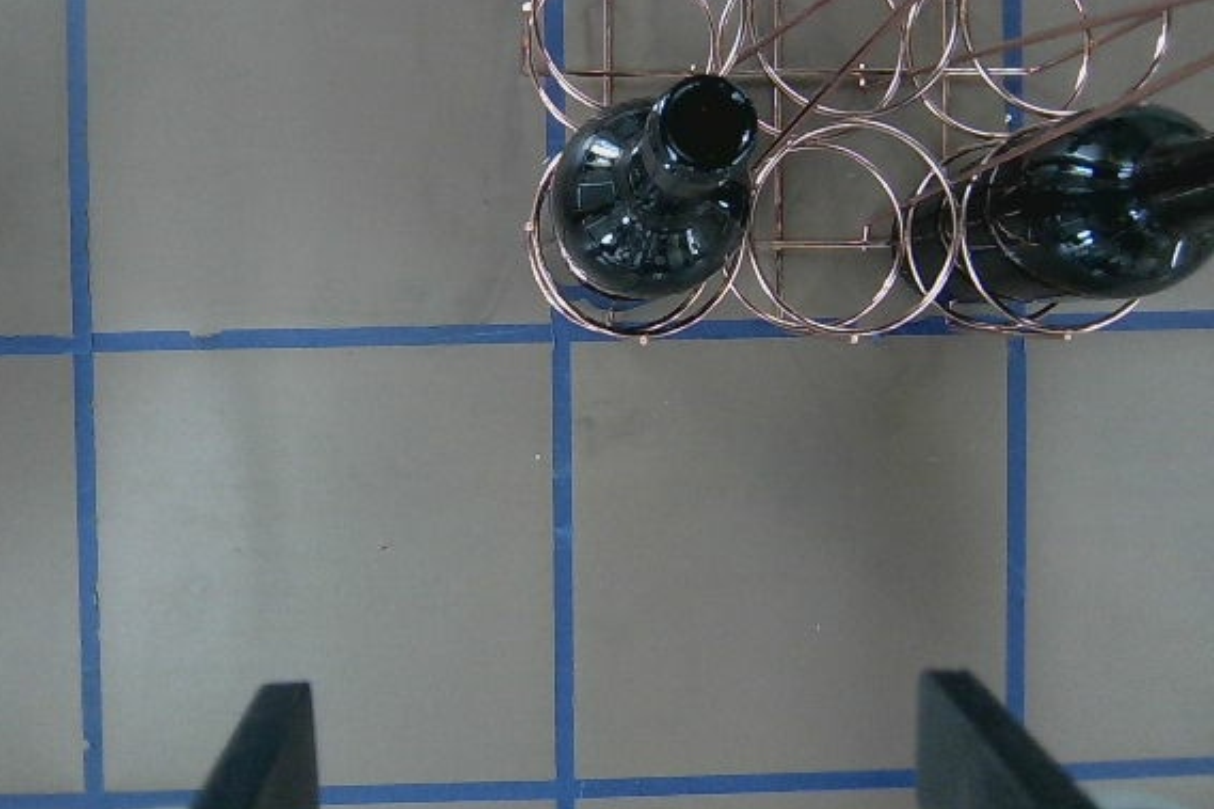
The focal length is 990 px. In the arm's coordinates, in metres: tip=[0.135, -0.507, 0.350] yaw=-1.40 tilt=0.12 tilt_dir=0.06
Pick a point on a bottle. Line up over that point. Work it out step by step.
Bottle: pixel (651, 178)
Spot straight below the gripper: (553, 463)
Gap right in the image ≈ 0.024 m
Gap up in the image ≈ 0.106 m
Image right, in the arm's axes = (cos(yaw), sin(yaw)) = (cos(-1.40), sin(-1.40)) = (0.170, -0.985)
Image up, in the arm's axes = (-sin(yaw), cos(yaw)) = (0.985, 0.170)
Move = gap right * image right + gap up * image up = 0.024 * (0.170, -0.985) + 0.106 * (0.985, 0.170) = (0.108, -0.006) m
New position = tip + move = (0.135, -0.507) + (0.108, -0.006) = (0.243, -0.513) m
Length of the move = sqrt(0.108^2 + (-0.006)^2) = 0.108 m
Lined up before the move (within 0.02 m)? 0.108 >= 0.02, so no
